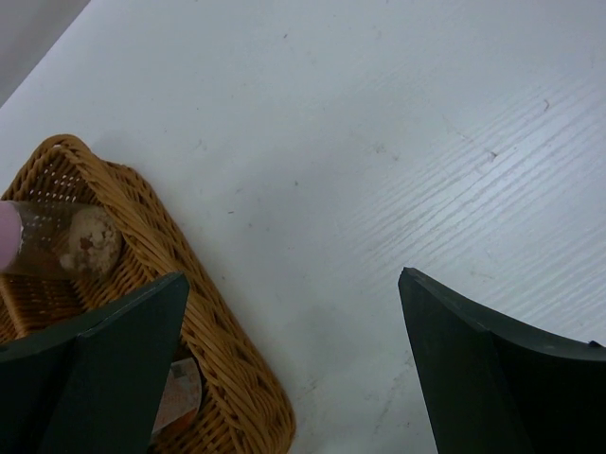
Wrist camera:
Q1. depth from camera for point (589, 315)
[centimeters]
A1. 18.4 centimeters

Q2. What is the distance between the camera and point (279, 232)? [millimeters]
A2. 260 millimeters

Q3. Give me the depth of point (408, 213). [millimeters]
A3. 226 millimeters

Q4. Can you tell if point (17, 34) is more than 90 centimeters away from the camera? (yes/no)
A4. No

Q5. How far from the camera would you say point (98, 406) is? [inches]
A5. 3.4 inches

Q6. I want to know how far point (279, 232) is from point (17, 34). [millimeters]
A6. 414 millimeters

